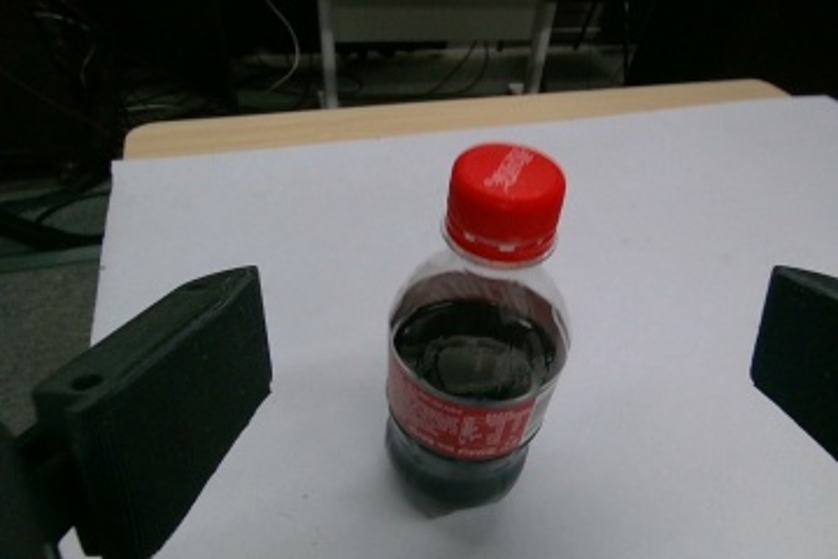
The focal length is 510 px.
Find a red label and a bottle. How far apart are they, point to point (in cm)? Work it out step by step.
Red label: at (464, 432), depth: about 16.6 cm
Bottle: at (478, 338), depth: about 16.1 cm
Difference in the image plane: about 3.2 cm
Depth difference = 16.6 - 16.1 = 0.5 cm
Distance = sqrt(difference in the image plane^2 + depth difference^2) = sqrt(3.2^2 + 0.5^2) = 3.2 cm
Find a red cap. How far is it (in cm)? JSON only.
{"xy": [506, 180], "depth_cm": 14.6}
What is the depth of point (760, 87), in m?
0.684
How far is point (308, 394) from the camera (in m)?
0.255
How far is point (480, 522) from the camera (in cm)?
22.2
